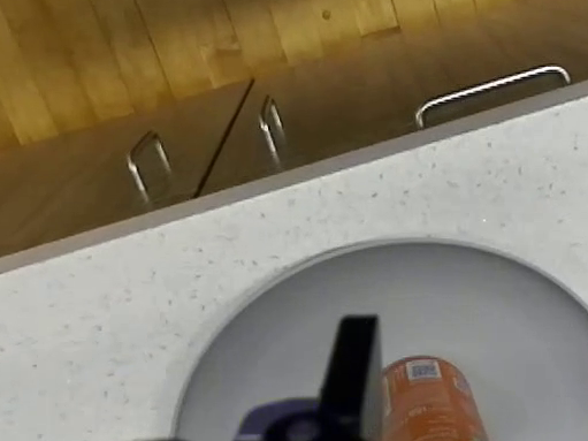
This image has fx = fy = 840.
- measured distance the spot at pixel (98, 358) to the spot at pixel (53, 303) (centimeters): 3.7
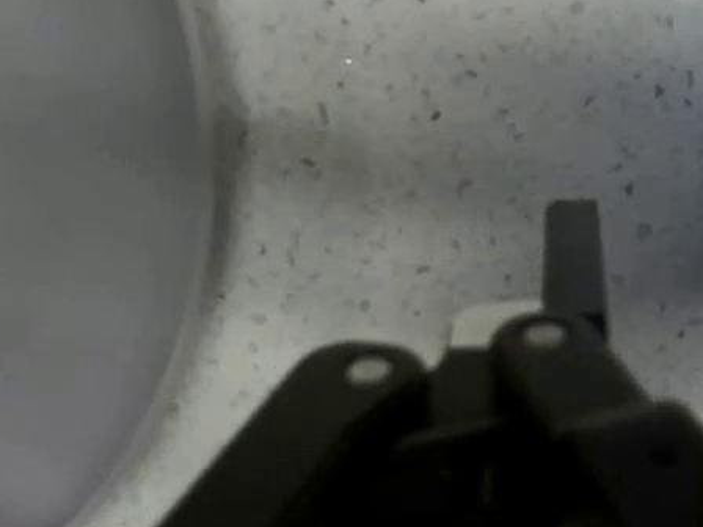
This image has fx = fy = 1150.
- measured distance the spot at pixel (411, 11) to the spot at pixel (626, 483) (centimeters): 15.6
